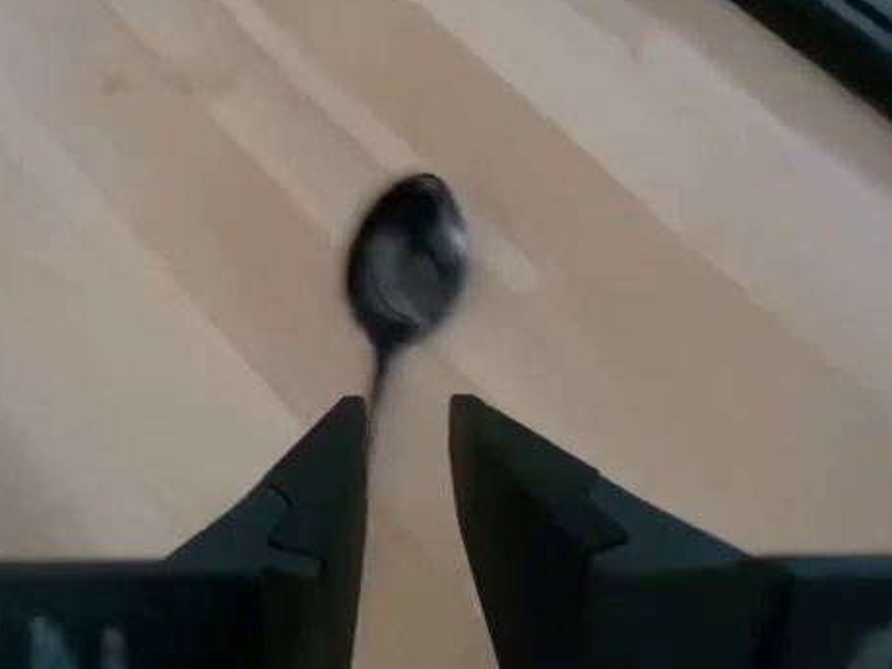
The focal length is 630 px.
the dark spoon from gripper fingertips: 11.0cm
